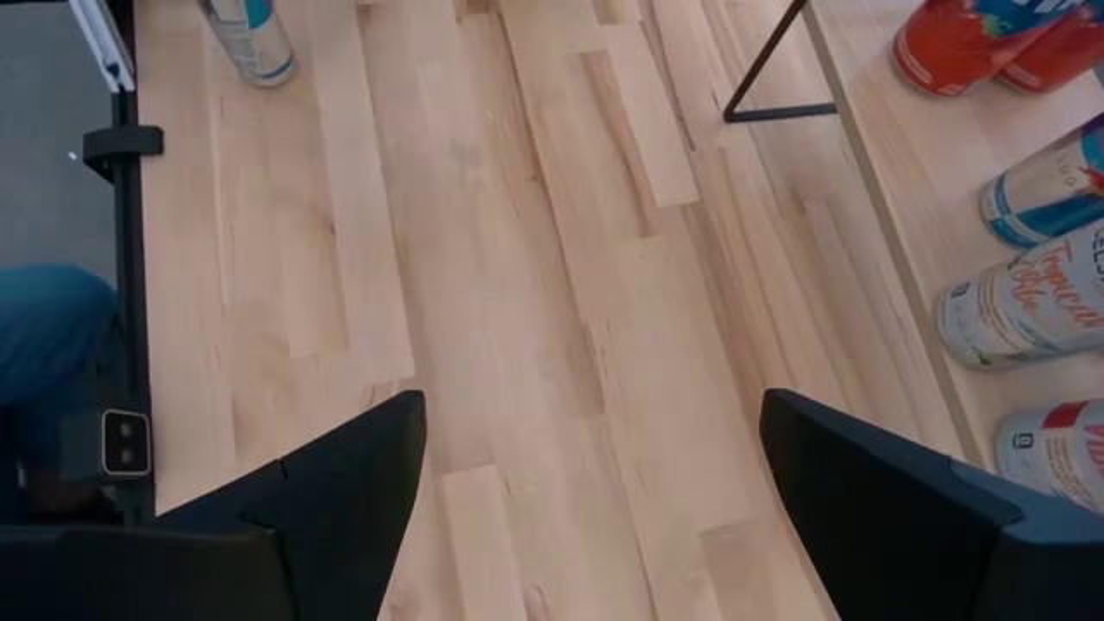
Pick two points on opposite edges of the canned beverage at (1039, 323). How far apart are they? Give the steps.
True size ≈ 5.1 cm
Endpoints: (1014, 261), (1053, 357)
Size in pixels = sqrt((1053 - 1014)^2 + (357 - 261)^2) = 104 px
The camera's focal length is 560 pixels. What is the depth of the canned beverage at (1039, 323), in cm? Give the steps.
Distance = focal length * true size / size in pixels = 560 * 5.1 / 104 = 27.5 cm
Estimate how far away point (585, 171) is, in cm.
50.2
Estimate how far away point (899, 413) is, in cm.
46.3
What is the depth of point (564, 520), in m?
0.41
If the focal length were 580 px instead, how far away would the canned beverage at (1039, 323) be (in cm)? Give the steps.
Distance = focal length * true size / size in pixels = 580 * 5.1 / 104 = 28.4 cm
